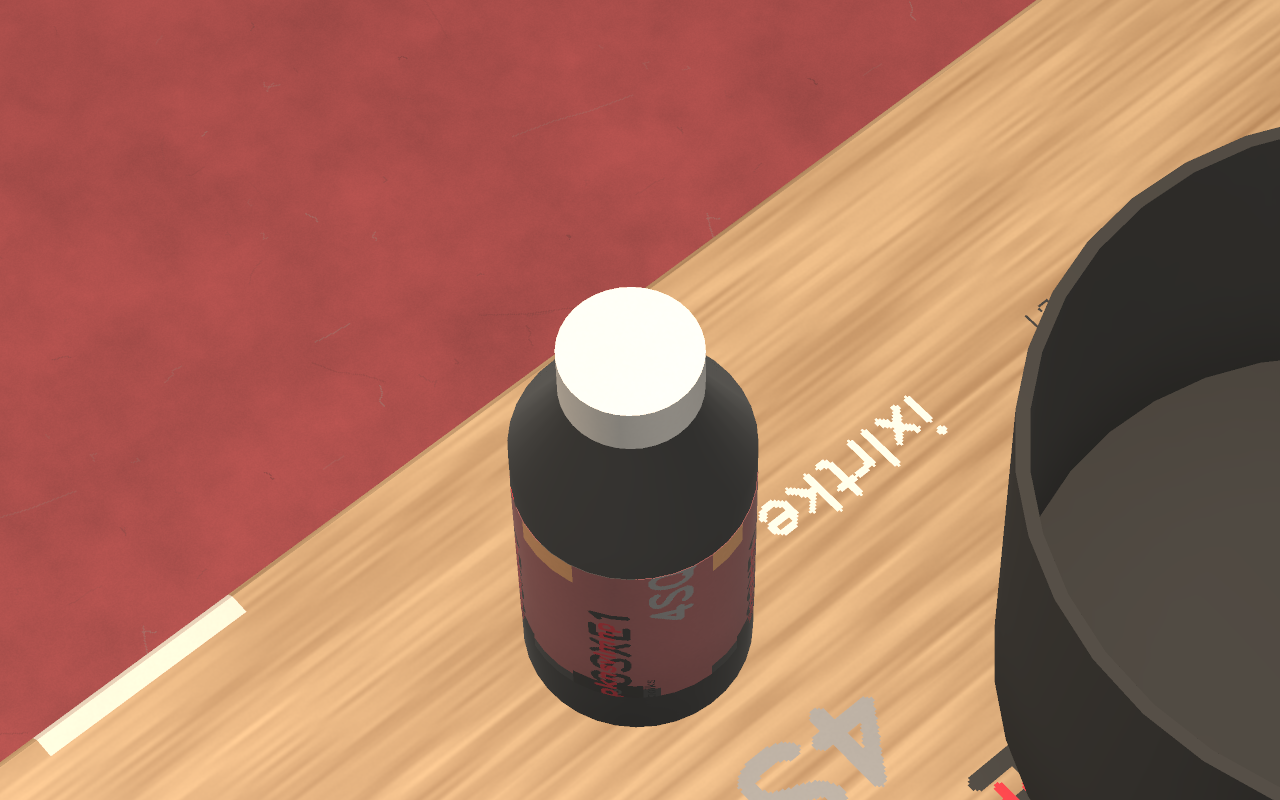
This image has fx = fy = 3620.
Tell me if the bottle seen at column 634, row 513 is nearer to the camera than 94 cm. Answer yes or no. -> Yes.
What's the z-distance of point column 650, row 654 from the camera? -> About 77 cm.
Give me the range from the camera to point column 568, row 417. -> About 72 cm.
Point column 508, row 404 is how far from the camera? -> About 85 cm.
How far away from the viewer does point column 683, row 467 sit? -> About 73 cm.
